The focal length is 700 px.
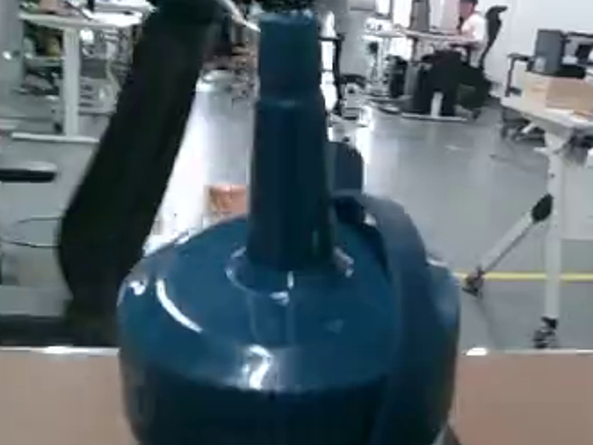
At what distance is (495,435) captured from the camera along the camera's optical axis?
431mm

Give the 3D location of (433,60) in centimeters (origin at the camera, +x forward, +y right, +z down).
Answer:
(569.8, 115.2, -136.3)

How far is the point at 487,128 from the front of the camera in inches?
238.80

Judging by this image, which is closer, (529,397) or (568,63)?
(529,397)

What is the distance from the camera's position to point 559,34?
216.5 centimetres

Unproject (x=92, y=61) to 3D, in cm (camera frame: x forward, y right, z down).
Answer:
(518.4, -149.1, -118.7)

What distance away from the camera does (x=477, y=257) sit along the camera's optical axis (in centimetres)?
286.3

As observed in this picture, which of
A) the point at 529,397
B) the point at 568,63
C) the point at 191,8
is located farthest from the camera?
the point at 568,63

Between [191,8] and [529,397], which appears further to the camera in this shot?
[191,8]

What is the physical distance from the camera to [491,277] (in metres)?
2.70

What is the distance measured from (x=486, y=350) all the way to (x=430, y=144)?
4.71m

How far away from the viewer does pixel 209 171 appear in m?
3.74

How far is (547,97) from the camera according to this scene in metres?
2.17

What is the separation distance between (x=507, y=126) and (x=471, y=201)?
94.33 inches

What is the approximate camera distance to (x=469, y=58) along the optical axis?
581.8 cm

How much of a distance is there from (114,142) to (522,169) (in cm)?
399.7

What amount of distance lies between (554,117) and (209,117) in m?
3.56

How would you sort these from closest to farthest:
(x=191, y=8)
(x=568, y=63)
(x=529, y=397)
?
(x=529, y=397) < (x=191, y=8) < (x=568, y=63)

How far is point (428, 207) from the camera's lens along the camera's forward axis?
352.4 cm

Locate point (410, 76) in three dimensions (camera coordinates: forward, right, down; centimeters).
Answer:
(586.8, 98.1, -126.0)

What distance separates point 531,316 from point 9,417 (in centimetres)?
219.0
